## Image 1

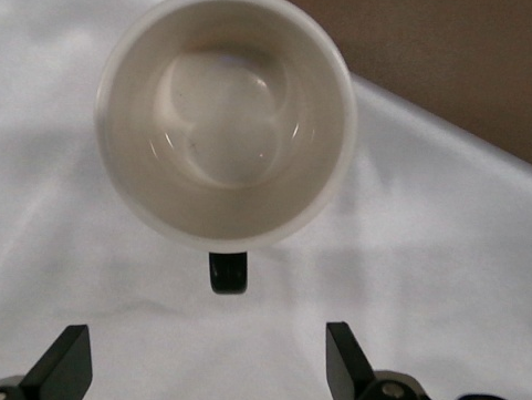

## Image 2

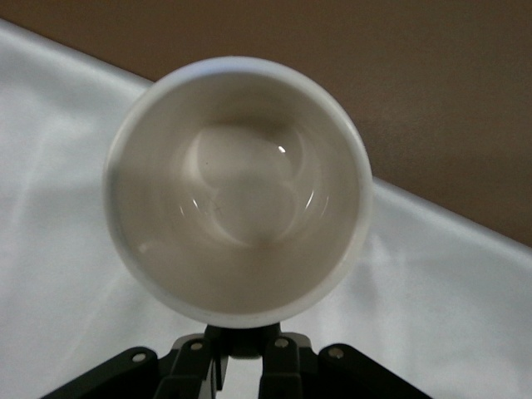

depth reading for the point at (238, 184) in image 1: 24 cm
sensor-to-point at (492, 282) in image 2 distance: 24 cm
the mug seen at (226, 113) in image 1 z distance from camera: 24 cm
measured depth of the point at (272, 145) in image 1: 24 cm
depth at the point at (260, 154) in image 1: 24 cm
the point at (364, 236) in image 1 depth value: 26 cm
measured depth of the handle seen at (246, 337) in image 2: 14 cm
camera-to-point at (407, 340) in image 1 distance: 27 cm
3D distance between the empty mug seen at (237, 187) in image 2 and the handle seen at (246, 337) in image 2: 8 cm
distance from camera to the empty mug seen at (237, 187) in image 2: 19 cm
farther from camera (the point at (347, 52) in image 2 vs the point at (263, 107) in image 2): the point at (347, 52) in image 2
